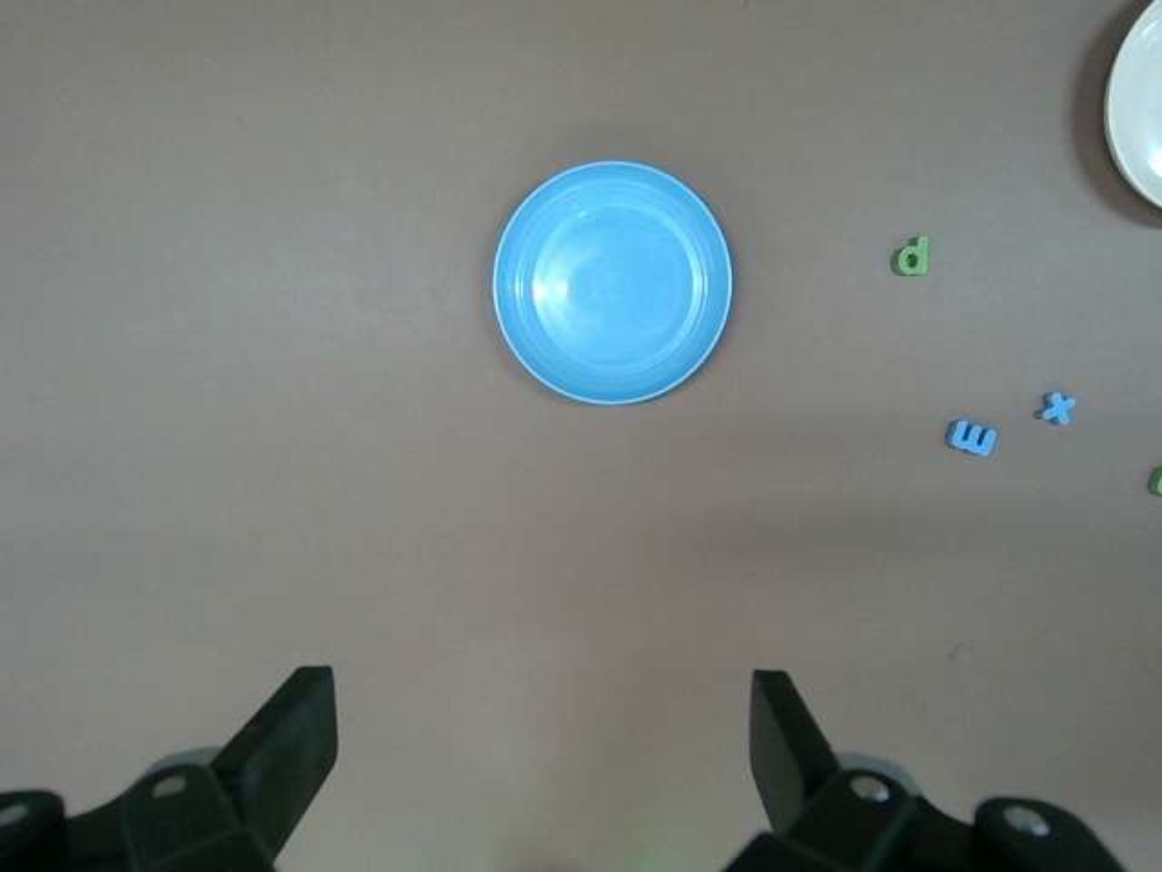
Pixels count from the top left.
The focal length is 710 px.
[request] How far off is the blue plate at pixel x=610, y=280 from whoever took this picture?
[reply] The camera sees the blue plate at pixel x=610, y=280 at a depth of 60.6 centimetres.
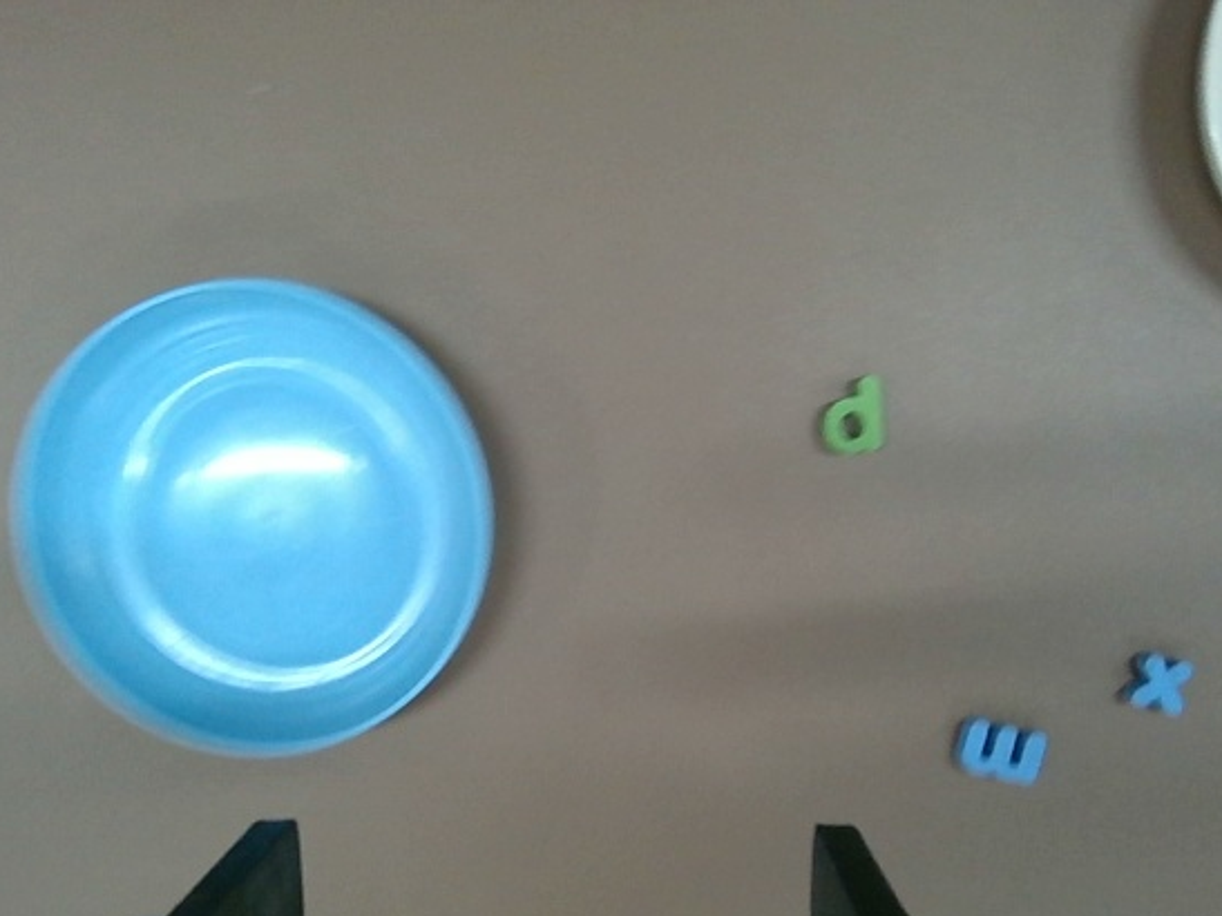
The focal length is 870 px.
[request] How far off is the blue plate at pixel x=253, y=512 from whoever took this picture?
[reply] The camera sees the blue plate at pixel x=253, y=512 at a depth of 38.1 centimetres.
